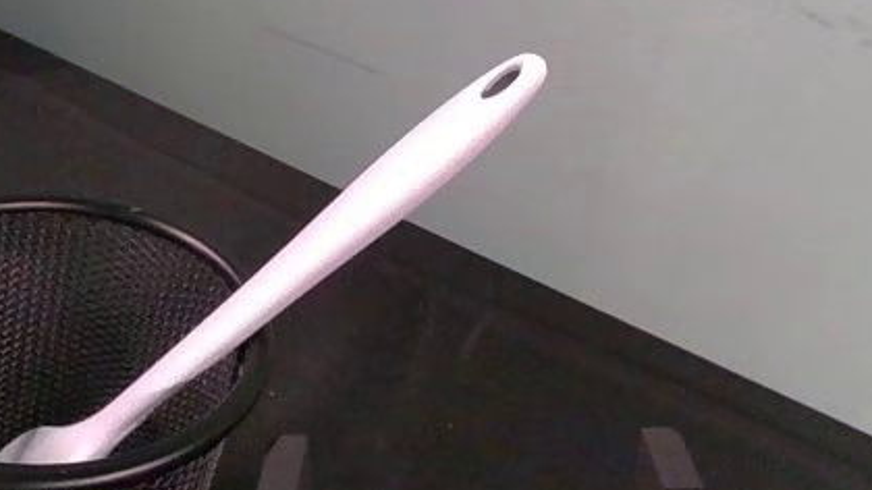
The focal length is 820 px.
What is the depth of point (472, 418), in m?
0.334
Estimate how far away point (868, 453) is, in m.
0.383
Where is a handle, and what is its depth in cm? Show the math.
Location: (441, 146)
Edge pixels: (92, 437), (543, 61)
Span in the image = √((543 - 92)² + (437 - 61)²) = 587 px
True span ≈ 13.0 cm
Distance = focal length · true span / span in the image = 820 · 13.0 / 587 = 18.2 cm
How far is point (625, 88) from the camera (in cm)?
69.6
